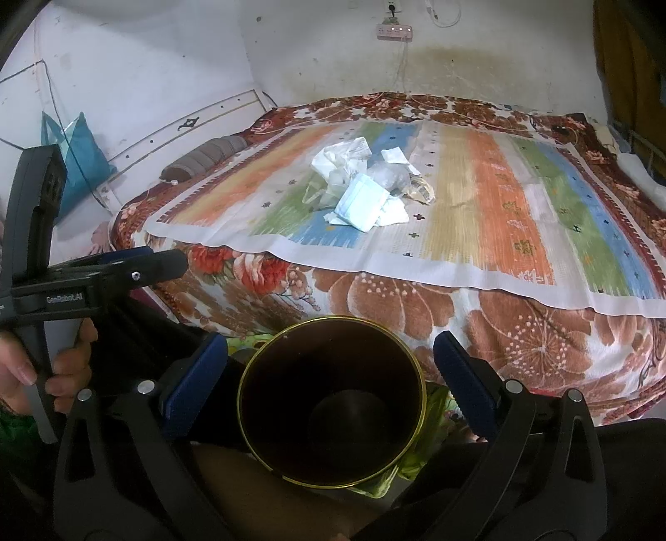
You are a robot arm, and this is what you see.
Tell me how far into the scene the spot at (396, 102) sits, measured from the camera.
1095 mm
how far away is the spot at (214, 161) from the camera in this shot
947 mm
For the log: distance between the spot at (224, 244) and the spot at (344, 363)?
321 mm
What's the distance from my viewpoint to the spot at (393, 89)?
1112 mm
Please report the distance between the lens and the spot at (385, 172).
460 mm
